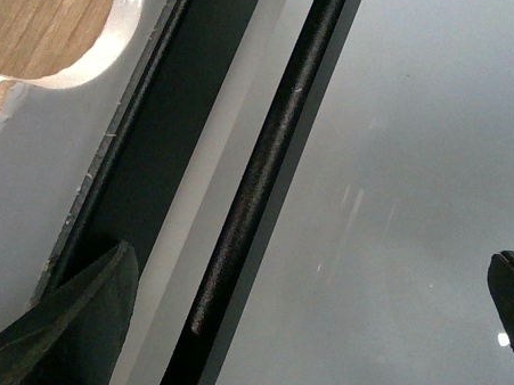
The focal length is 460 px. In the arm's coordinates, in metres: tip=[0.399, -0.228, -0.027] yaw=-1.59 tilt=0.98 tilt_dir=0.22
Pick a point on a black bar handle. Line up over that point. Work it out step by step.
Black bar handle: pixel (274, 154)
Going straight down, the gripper lands at: (373, 328)
Error right in the image ≈ 0.000 m
Error up in the image ≈ 0.019 m
Image right, in the arm's axes = (cos(yaw), sin(yaw)) = (cos(-1.59), sin(-1.59)) = (-0.019, -1.000)
Image up, in the arm's axes = (-sin(yaw), cos(yaw)) = (1.000, -0.019)
Move = error right × image right + error up × image up = 0.000 × (-0.019, -1.000) + 0.019 × (1.000, -0.019) = (0.019, 0.000) m
Goal = tip + move = (0.399, -0.228) + (0.019, 0.000) = (0.418, -0.228) m
Length of the move = √(0.019² + 0.000²) = 0.019 m
Lined up before moving (within 0.02 m)? 0.019 < 0.02, so yes
